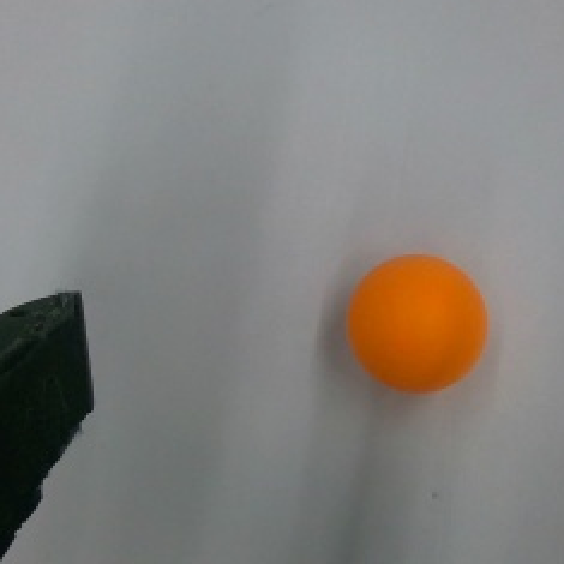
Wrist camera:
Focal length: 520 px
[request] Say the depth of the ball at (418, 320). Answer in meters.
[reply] 0.139 m
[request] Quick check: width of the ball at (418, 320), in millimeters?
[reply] 40 mm
